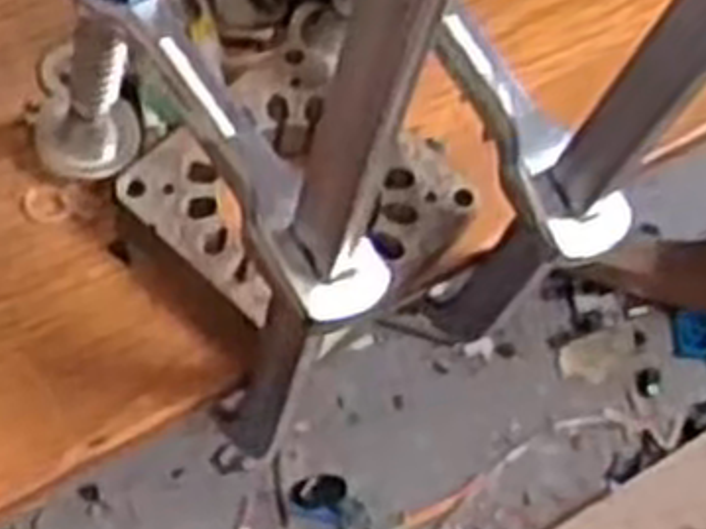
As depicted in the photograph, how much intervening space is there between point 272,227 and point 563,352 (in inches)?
36.80

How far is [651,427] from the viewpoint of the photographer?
1.22 metres

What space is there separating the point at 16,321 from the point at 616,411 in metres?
0.86

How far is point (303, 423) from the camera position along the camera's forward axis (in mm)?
1187

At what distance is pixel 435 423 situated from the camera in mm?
1212

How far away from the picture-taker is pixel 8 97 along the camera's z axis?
1.453 ft

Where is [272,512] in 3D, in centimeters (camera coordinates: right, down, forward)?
(-6.0, 18.6, 115.2)

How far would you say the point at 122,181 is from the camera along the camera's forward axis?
0.42m

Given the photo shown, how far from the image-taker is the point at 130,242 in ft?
1.40

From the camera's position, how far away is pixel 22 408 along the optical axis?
1.318 ft

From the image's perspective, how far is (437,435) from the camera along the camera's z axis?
120.8cm

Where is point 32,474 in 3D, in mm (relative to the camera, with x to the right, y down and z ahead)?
(-83, 55, 392)

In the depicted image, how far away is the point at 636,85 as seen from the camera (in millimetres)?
353

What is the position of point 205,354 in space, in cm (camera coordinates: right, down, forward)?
(-4.0, 2.4, 41.4)
